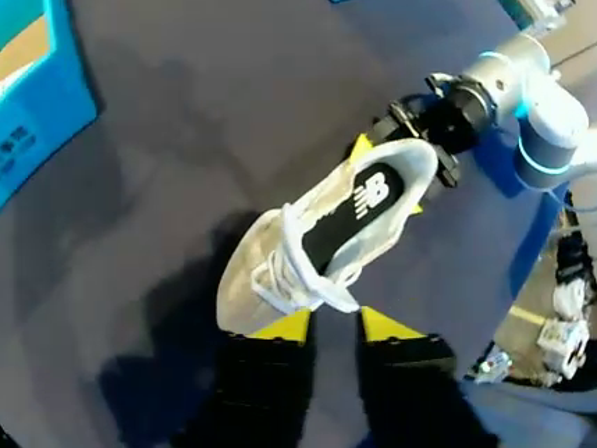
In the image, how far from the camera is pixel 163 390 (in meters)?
0.29

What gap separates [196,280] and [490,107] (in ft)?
1.33

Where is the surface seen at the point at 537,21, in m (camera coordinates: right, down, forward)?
(1.218, -1.041, 0.862)

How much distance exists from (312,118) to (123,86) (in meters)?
0.27

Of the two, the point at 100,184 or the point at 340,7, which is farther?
the point at 340,7

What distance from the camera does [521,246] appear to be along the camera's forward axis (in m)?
0.45

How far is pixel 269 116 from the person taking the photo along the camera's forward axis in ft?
1.17

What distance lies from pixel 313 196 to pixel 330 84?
0.20 m

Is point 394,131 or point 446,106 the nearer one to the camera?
point 446,106

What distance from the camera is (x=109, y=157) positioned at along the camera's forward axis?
0.30m

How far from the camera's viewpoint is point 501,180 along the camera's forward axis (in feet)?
1.49

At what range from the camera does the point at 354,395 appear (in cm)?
34.8

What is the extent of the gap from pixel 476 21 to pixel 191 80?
0.69m

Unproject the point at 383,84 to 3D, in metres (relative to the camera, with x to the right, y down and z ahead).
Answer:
(0.128, -0.216, 0.404)

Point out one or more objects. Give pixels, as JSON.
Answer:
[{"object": "dark insole", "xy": [347, 210]}]

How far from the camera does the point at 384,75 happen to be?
407mm

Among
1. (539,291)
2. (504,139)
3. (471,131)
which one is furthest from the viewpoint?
(539,291)

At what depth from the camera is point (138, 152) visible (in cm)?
31.1
